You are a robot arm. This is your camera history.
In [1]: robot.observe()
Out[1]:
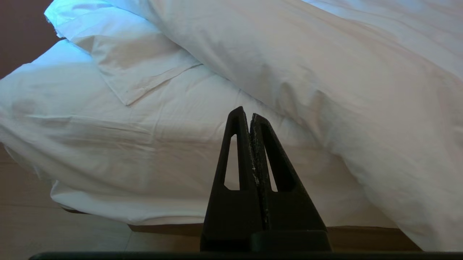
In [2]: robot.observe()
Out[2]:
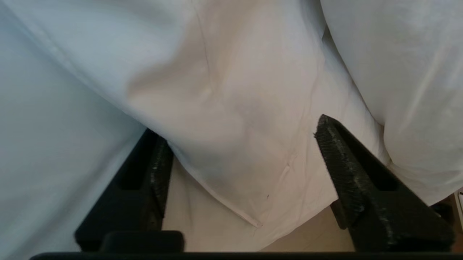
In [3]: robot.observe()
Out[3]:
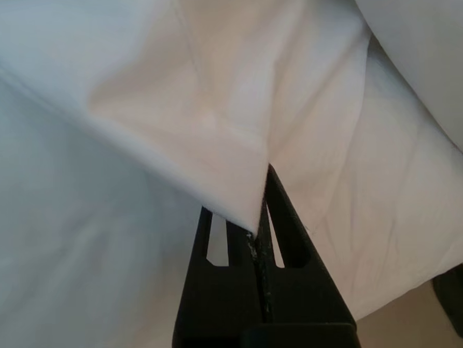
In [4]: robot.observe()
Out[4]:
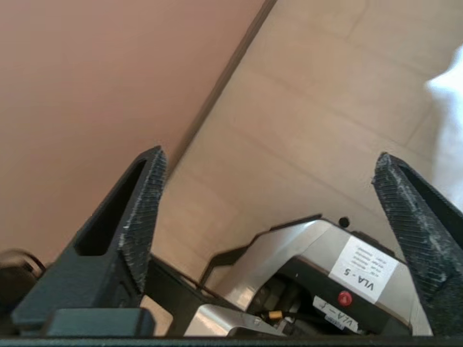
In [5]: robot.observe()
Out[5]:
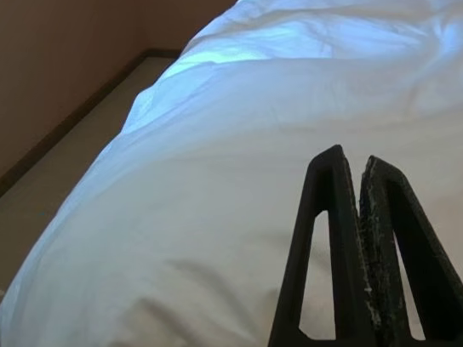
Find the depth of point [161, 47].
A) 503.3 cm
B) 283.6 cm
B
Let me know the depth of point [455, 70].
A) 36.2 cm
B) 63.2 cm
B
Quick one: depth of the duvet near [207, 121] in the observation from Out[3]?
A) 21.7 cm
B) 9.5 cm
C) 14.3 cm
C
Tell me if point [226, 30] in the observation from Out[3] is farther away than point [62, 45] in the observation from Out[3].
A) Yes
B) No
A
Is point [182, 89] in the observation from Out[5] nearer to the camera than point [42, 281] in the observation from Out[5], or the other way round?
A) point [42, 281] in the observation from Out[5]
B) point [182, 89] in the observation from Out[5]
A
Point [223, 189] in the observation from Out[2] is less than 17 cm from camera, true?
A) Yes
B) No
A
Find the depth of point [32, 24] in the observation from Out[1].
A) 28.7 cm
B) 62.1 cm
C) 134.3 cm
C
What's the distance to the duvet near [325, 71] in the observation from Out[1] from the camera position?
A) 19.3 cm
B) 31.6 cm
B
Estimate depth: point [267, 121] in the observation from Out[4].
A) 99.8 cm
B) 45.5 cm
A
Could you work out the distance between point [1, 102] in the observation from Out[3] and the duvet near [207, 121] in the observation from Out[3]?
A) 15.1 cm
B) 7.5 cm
B
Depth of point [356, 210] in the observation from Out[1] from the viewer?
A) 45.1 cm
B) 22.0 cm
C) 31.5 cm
A
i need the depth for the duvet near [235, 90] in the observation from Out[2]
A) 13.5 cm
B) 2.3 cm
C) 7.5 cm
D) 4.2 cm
A
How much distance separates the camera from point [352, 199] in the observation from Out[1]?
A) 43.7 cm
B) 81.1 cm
A
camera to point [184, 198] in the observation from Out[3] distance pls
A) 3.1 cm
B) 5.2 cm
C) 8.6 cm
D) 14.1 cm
D
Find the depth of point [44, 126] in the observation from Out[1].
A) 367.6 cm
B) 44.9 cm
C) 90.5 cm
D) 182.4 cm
B
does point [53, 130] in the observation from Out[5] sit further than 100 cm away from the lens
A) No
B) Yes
B
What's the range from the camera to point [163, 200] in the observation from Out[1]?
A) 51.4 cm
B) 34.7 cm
A
